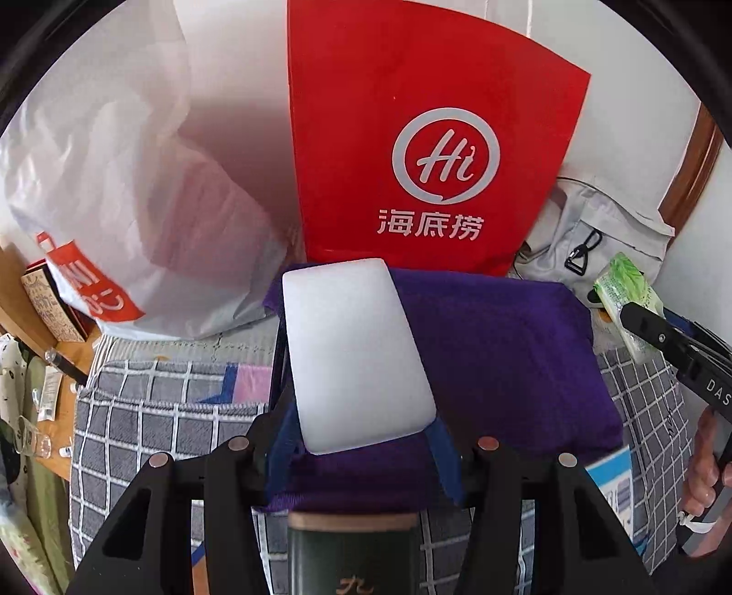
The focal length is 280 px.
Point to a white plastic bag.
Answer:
(114,192)

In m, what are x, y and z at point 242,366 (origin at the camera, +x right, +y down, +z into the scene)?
(-0.110, 0.045, 0.241)

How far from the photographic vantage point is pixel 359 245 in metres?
0.253

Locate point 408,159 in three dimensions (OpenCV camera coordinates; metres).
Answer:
(0.034, -0.115, 0.179)

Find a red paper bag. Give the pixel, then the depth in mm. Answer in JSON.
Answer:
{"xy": [421, 137], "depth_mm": 164}

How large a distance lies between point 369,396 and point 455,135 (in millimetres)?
181

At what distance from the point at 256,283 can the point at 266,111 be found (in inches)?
7.12

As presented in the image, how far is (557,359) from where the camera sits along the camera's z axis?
258 millimetres

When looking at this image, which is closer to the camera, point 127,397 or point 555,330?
point 127,397

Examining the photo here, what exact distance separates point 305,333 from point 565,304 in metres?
0.312

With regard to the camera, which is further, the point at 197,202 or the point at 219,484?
the point at 197,202

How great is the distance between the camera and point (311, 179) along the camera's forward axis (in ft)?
0.638

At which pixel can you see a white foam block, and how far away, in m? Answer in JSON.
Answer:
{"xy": [354, 355], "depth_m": 0.104}

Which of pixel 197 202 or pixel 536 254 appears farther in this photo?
pixel 536 254

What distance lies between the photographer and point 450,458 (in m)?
0.075

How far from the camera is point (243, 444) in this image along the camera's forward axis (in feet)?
0.240

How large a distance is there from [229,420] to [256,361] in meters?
0.061

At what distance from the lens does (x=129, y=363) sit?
0.221 m

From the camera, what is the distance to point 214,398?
0.220m

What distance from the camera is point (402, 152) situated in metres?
0.175

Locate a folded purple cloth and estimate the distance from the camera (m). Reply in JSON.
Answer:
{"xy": [503, 348], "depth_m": 0.266}
